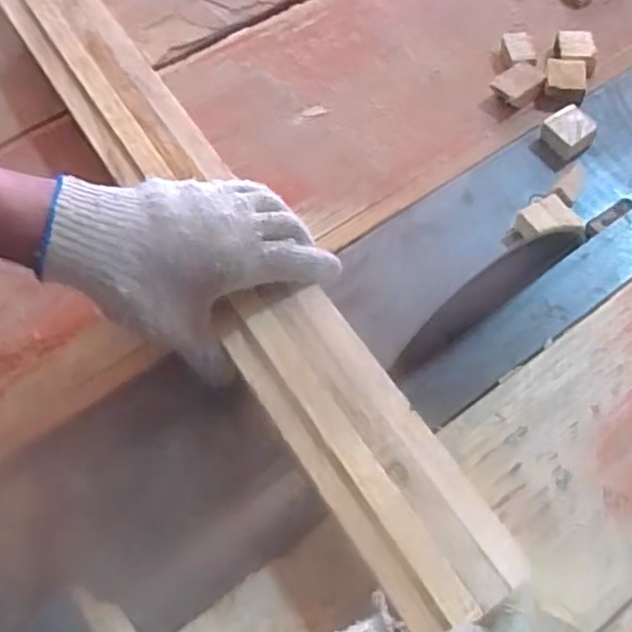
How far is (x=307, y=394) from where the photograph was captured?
40.6 centimetres

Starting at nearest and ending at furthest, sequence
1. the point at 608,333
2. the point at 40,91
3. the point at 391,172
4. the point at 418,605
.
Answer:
the point at 418,605, the point at 608,333, the point at 391,172, the point at 40,91

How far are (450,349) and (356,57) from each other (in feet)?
0.99

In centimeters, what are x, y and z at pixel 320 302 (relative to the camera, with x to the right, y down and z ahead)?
(0.5, -0.9, 44.6)

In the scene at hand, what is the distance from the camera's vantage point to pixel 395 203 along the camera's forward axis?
1.738 ft

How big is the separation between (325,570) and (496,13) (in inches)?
20.24

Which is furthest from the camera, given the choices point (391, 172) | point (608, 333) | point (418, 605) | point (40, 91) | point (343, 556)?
point (40, 91)

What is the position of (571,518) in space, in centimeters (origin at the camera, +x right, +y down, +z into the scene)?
(15.6, 12.4, 40.0)

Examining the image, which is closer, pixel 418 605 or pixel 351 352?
pixel 418 605

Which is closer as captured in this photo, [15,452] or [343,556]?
[343,556]

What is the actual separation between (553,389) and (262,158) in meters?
0.30

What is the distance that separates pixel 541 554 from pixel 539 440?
0.235 ft

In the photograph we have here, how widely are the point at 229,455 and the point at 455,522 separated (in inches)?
6.35

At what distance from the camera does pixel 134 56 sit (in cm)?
58.7

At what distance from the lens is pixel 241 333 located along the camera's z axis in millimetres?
436

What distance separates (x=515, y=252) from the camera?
0.45 metres

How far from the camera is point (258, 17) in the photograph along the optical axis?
0.66m

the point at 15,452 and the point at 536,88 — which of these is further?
the point at 536,88

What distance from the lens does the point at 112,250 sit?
1.307 feet

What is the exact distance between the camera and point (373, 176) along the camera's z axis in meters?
0.54

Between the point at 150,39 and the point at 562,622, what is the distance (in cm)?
58.8

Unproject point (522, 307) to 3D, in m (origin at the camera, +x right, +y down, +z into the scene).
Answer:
(0.150, -0.006, 0.481)

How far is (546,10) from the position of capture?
625 millimetres
